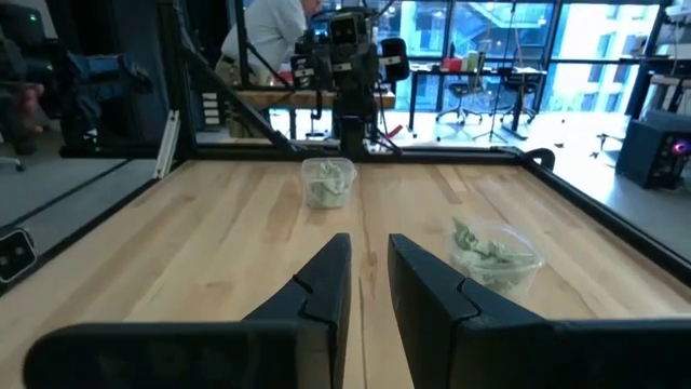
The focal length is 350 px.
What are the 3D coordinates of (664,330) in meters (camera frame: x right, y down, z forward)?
(0.033, 0.014, 0.036)

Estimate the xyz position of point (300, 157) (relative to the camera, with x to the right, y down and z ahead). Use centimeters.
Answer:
(-8.8, -7.4, 75.8)

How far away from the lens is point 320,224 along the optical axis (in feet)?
1.65

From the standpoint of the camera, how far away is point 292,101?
162.8cm

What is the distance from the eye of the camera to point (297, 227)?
1.617 ft

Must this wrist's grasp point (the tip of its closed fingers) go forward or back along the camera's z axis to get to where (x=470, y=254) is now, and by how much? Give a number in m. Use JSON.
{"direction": "forward", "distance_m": 0.238}

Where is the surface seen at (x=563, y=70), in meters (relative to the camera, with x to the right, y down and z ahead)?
(2.668, -1.457, 4.203)

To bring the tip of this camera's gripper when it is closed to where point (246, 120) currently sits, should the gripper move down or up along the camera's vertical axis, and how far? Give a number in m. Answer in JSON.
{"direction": "up", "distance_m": 0.169}

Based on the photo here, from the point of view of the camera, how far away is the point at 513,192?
0.62 meters

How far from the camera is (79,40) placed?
2.83 meters

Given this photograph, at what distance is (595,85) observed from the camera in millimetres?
4199

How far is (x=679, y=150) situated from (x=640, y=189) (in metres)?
0.38

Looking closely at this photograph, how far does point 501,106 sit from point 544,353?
451.2 cm

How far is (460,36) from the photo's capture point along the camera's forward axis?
13.684 ft

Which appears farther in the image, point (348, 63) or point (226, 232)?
point (348, 63)

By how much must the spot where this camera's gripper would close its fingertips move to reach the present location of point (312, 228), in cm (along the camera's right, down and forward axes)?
(-5.1, 3.2, 38.1)

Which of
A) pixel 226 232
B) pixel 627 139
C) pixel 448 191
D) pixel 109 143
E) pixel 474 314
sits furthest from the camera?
pixel 627 139

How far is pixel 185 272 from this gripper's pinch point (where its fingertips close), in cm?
34.7

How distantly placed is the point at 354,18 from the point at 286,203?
0.31 m

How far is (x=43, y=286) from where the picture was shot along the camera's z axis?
366 millimetres

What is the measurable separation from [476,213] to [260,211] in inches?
13.03

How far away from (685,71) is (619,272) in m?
3.94

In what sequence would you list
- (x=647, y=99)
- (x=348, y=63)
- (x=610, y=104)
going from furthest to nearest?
1. (x=610, y=104)
2. (x=647, y=99)
3. (x=348, y=63)

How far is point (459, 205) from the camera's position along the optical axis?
22.22 inches

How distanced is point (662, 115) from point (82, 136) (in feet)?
12.52

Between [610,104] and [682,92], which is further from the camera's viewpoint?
[610,104]

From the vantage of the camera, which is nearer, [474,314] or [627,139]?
[474,314]
